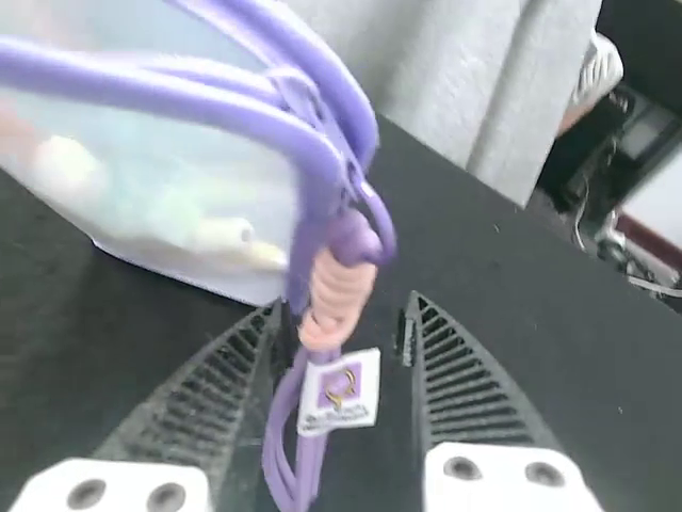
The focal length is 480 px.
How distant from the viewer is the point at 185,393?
9.7 cm

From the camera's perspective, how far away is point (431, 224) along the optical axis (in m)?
0.355

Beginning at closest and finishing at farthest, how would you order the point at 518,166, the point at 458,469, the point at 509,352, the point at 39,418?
the point at 458,469 → the point at 39,418 → the point at 509,352 → the point at 518,166

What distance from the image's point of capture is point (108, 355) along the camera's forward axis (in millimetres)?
246

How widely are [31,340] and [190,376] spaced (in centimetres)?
18.7

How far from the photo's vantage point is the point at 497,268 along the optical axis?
34.0 centimetres

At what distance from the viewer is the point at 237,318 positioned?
10.81 inches

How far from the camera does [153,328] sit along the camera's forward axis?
0.260 m

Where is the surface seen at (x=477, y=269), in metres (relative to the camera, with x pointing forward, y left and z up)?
(0.336, -0.099, -0.014)

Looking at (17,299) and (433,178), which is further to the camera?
(433,178)

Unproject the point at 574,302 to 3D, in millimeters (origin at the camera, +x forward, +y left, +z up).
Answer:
(336, -166, -37)

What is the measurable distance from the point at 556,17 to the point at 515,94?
87 millimetres

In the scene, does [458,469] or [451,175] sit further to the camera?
[451,175]

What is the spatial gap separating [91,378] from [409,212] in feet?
0.755

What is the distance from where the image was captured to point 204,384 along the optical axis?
0.100m

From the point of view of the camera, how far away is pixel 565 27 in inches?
19.89

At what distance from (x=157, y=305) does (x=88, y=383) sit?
0.171 feet

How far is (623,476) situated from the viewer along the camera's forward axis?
263 millimetres

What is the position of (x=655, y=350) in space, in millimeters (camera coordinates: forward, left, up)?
(324, -214, -67)

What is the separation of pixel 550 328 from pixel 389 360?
0.117 meters

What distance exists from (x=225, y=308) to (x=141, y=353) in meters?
0.050

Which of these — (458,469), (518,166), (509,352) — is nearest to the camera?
(458,469)

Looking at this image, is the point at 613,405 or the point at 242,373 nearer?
the point at 242,373
